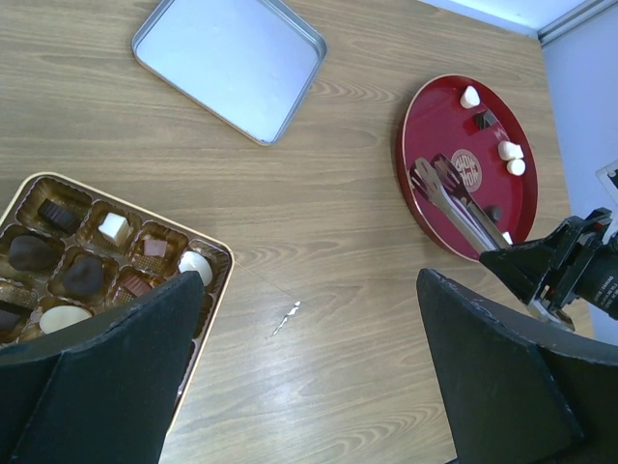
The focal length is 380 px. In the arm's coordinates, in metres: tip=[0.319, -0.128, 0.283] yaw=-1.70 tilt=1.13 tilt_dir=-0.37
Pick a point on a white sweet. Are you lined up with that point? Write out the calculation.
White sweet: at (191, 261)
Going straight down, the gripper lands at: (194, 299)
Offset right in the image ≈ -0.010 m
Offset up in the image ≈ 0.035 m
Image right, in the arm's axes = (cos(yaw), sin(yaw)) = (cos(-1.70), sin(-1.70)) = (-0.129, -0.992)
Image up, in the arm's axes = (-sin(yaw), cos(yaw)) = (0.992, -0.129)
Move = offset right × image right + offset up × image up = -0.010 × (-0.129, -0.992) + 0.035 × (0.992, -0.129) = (0.036, 0.005) m
Target = tip + move = (0.319, -0.128) + (0.036, 0.005) = (0.355, -0.123) m
Distance to move = √(0.036² + 0.005²) = 0.036 m
Lined up (within 0.02 m)? 0.036 ≥ 0.02, so no
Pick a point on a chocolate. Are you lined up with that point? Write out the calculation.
Chocolate: at (31, 253)
Going straight down, the gripper lands at: (194, 299)
Offset right in the image ≈ -0.139 m
Offset up in the image ≈ 0.034 m
Image right, in the arm's axes = (cos(yaw), sin(yaw)) = (cos(-1.70), sin(-1.70)) = (-0.129, -0.992)
Image up, in the arm's axes = (-sin(yaw), cos(yaw)) = (0.992, -0.129)
Move = offset right × image right + offset up × image up = -0.139 × (-0.129, -0.992) + 0.034 × (0.992, -0.129) = (0.052, 0.134) m
Target = tip + move = (0.319, -0.128) + (0.052, 0.134) = (0.371, 0.006) m
Distance to move = √(0.052² + 0.134²) = 0.144 m
Lined up (within 0.02 m)? 0.144 ≥ 0.02, so no
